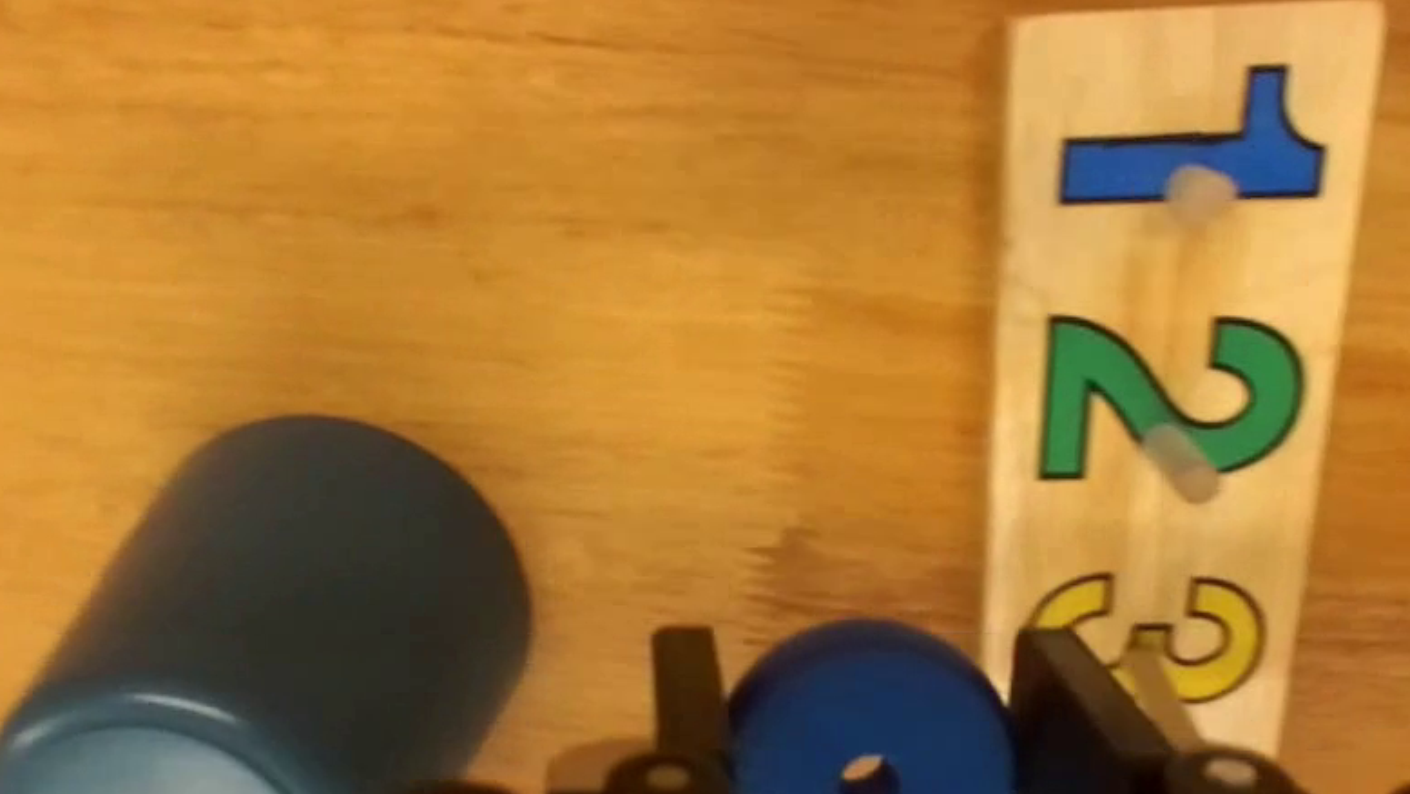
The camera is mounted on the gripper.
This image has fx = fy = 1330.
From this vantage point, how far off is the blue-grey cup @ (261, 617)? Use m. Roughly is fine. 0.19 metres
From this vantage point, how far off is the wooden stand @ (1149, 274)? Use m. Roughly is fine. 0.22 metres
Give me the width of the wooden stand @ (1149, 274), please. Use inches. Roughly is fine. 2 inches
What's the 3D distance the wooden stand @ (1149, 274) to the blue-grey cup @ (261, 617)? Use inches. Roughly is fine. 6 inches
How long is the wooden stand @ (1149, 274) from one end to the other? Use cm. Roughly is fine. 11 centimetres
